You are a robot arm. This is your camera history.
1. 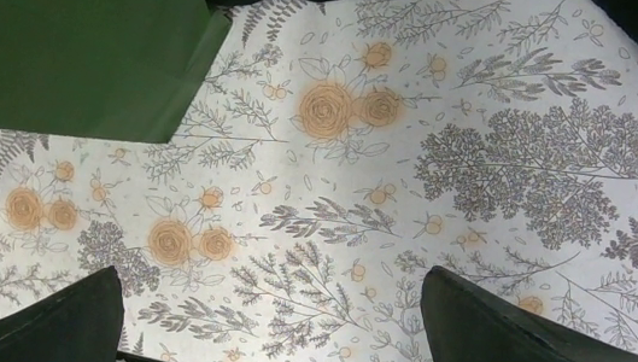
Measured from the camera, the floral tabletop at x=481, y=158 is 15.7 inches away.
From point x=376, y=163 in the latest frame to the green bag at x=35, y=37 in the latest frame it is 10.1 inches.
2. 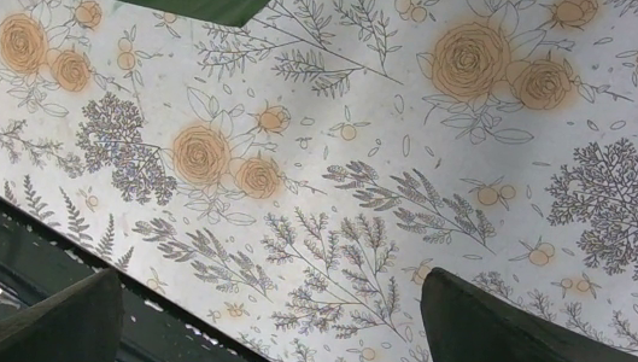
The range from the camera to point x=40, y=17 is 13.3 inches.
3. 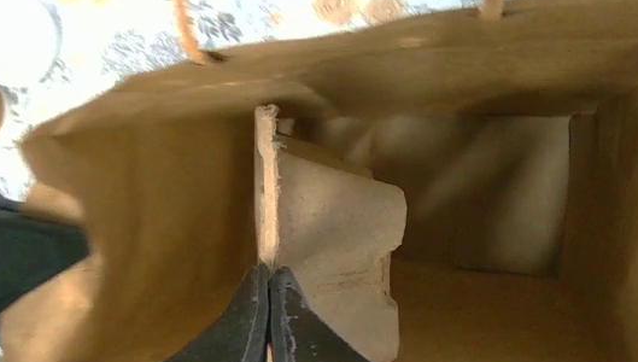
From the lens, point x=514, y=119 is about 14.9 inches away.
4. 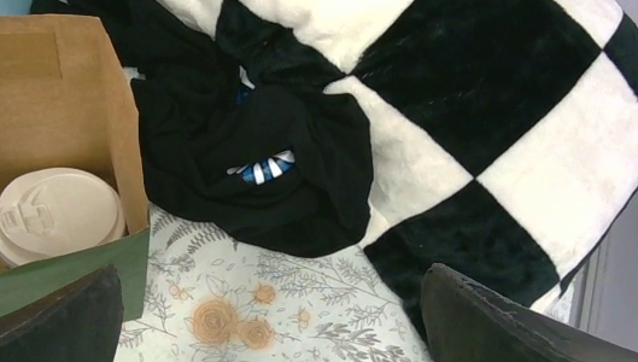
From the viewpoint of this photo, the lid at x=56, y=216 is 13.4 inches away.
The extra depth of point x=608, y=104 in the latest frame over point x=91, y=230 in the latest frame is 5.2 inches.
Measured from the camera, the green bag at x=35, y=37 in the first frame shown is 8.7 inches away.
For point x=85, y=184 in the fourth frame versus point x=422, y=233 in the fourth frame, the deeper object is point x=422, y=233 in the fourth frame.
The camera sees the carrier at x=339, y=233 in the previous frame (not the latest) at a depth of 6.9 inches.
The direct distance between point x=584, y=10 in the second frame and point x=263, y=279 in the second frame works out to 9.5 inches.
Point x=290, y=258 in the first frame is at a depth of 16.7 inches.
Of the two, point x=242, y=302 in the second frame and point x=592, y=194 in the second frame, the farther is point x=242, y=302 in the second frame.
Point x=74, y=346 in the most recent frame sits 4.2 inches from the camera.
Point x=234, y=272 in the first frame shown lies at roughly 17.0 inches from the camera.
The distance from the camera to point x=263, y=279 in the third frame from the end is 13.8 inches.
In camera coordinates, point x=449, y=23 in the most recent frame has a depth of 17.4 inches.
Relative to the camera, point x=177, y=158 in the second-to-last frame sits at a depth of 10.1 inches.
